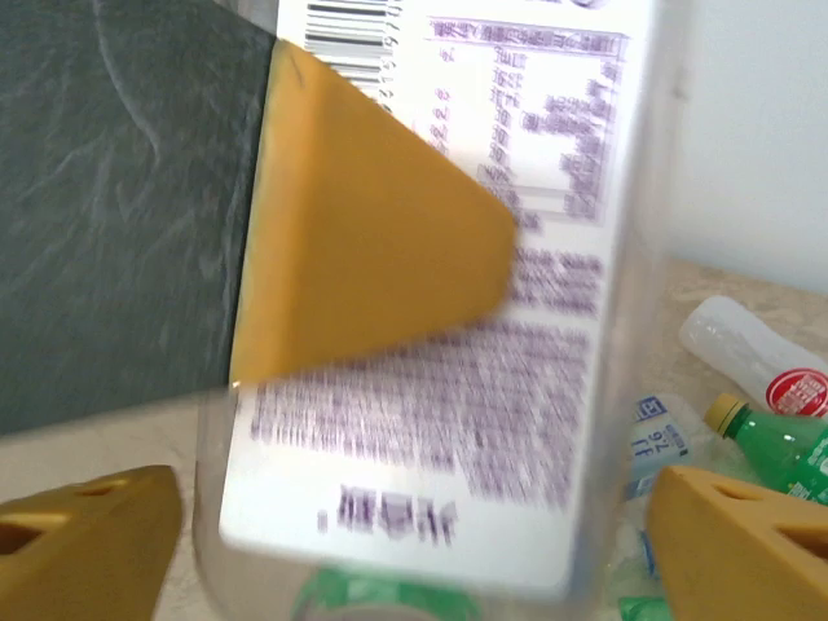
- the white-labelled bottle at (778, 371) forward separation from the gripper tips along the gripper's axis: 25.9 centimeters
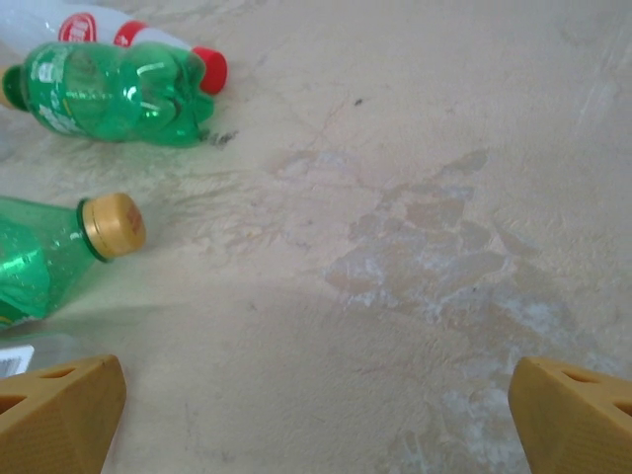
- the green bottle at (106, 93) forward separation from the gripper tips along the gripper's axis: 17.1 centimeters
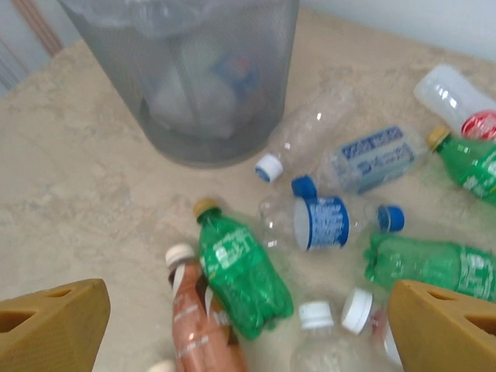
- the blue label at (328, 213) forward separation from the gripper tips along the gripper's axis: 19.4 centimeters
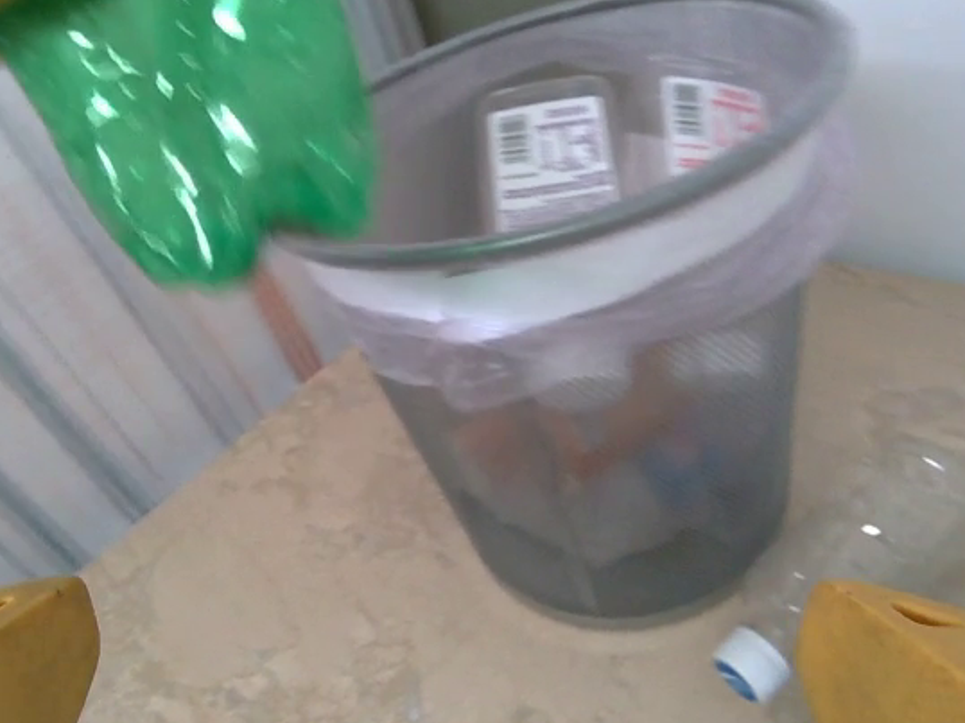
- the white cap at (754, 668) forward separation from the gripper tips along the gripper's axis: 16.4 centimeters
